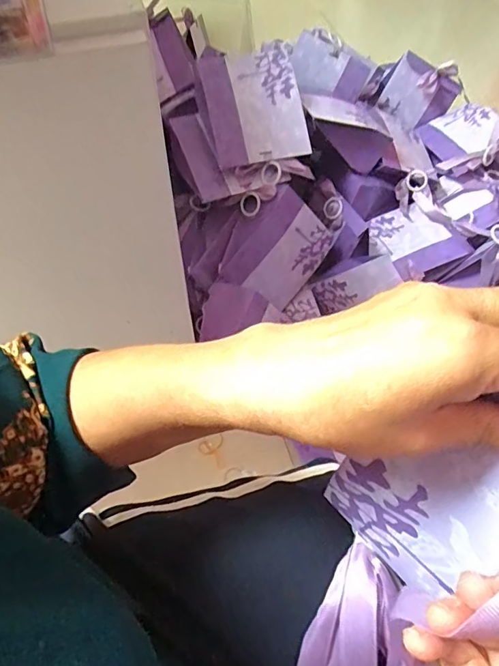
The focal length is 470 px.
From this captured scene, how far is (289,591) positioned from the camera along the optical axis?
1.029 feet

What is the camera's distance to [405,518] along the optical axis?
0.256 m

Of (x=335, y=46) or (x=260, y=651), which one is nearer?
(x=260, y=651)

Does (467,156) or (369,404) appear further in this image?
(467,156)

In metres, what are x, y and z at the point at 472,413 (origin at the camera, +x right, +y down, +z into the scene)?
(0.085, 0.031, 0.180)

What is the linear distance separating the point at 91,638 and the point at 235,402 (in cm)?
11.1

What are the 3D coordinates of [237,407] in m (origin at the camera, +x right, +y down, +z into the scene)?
(-0.005, 0.030, 0.190)

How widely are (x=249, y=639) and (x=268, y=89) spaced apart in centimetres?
61.2

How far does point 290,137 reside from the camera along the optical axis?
644mm

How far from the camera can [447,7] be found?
3.223 feet

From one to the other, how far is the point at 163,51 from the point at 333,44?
30.2 cm

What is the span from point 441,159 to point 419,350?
721 mm

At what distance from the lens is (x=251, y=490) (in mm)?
366

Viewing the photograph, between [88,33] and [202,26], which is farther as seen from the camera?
[202,26]

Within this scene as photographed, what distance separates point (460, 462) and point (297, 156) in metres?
0.534

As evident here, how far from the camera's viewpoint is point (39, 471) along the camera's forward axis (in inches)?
9.55

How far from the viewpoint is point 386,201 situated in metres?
0.759

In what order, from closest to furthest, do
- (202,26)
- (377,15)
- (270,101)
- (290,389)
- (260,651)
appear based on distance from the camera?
(290,389)
(260,651)
(270,101)
(202,26)
(377,15)

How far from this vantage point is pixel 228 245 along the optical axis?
0.694m

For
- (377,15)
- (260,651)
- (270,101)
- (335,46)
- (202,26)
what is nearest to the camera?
(260,651)

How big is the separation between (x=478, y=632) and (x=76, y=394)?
204 millimetres

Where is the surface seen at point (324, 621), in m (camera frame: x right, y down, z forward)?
(0.048, 0.184, 0.300)

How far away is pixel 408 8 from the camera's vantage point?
102.2 centimetres
